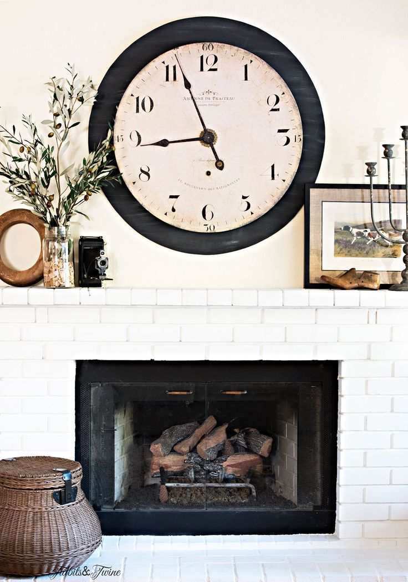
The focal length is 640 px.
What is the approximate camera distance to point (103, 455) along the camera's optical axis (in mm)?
2531

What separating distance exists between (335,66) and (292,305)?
0.98 meters

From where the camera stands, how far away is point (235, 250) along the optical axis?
2.56 meters

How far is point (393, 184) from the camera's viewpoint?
100 inches

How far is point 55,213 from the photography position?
98.6 inches

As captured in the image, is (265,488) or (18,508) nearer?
(18,508)

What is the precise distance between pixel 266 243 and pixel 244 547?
1.19 metres

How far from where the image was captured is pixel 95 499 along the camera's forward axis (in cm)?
254

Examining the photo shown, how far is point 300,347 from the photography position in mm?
2484

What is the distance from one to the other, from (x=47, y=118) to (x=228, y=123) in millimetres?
712

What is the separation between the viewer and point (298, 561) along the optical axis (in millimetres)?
2359

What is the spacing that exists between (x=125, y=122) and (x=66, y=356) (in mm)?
943

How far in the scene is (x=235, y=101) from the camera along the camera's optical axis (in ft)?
8.30

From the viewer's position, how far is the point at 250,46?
8.29 feet

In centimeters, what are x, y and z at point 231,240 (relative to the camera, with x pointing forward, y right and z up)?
(256, 11, 20)

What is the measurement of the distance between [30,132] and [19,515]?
1425 mm

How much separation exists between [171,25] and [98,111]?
0.44 m

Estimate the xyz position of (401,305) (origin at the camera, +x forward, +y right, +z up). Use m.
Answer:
(2.41, 0.74, -0.05)

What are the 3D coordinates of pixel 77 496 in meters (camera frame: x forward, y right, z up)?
(2.27, -0.45, -0.73)
